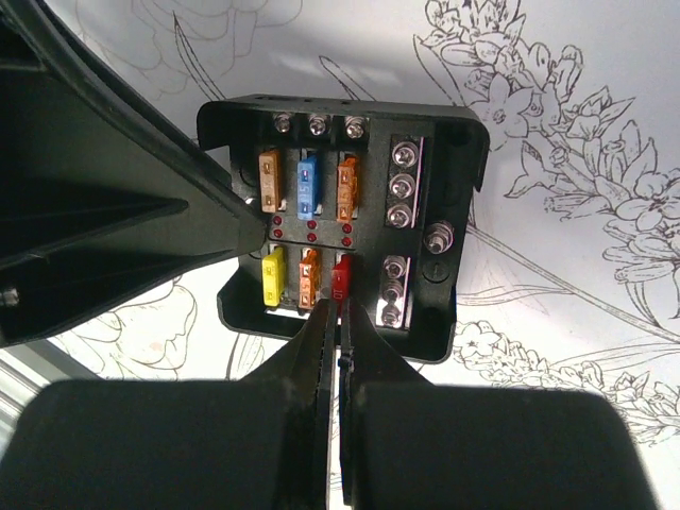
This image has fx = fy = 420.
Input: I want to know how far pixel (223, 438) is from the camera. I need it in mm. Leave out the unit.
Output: 32
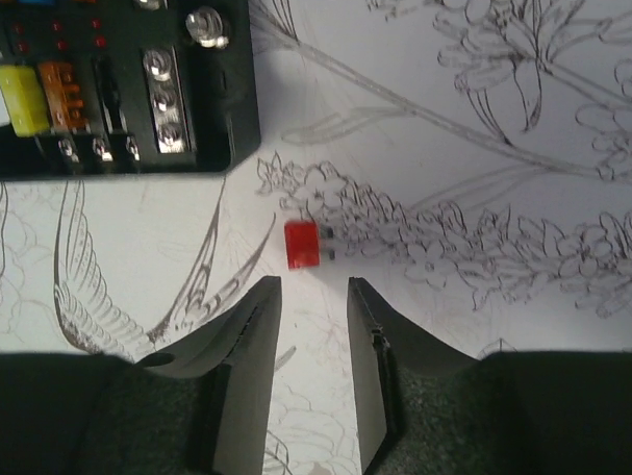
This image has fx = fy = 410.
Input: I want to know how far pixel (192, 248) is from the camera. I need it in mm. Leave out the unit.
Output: 171
